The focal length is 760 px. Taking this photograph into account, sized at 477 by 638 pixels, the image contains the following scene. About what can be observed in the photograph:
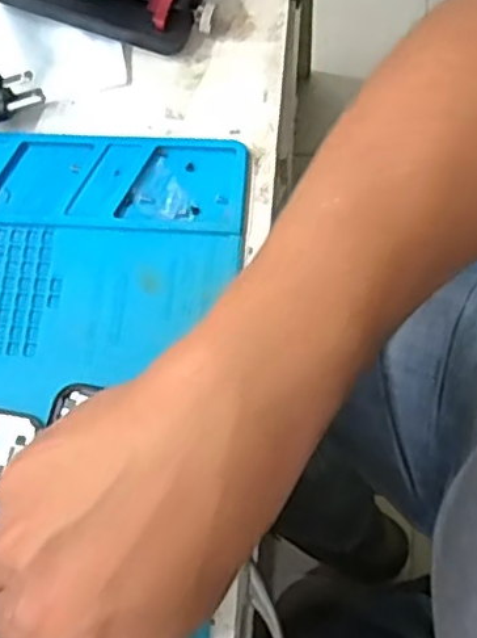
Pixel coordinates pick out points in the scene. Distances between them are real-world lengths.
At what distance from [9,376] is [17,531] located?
0.120 meters

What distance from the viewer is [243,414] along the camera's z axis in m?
0.256

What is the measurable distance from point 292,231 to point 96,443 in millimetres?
102

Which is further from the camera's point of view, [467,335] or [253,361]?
[467,335]

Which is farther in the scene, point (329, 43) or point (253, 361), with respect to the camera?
point (329, 43)

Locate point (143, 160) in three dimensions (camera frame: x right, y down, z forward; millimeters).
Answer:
(-49, -82, 383)

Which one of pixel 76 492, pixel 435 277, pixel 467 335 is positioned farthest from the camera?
pixel 467 335

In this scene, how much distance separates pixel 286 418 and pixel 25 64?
0.860ft

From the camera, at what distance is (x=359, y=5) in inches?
49.61

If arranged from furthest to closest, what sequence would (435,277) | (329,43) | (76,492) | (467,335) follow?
(329,43) → (467,335) → (435,277) → (76,492)

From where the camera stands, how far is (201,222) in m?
0.374

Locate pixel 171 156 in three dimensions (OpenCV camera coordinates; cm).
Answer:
(-3.5, -8.4, 38.4)

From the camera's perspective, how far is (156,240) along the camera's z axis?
0.374 metres

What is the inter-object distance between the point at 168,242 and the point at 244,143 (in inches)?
2.58

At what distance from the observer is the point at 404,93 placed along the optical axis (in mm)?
289

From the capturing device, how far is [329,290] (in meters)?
0.271

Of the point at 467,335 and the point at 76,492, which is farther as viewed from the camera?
the point at 467,335

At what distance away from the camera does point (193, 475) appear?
24.9 centimetres

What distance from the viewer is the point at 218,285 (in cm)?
36.5

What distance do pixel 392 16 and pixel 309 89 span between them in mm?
218

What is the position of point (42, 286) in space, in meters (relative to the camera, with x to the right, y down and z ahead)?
(-0.098, -0.017, 0.375)

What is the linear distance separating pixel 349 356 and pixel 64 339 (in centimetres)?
15.5

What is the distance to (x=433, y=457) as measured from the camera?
1.754ft
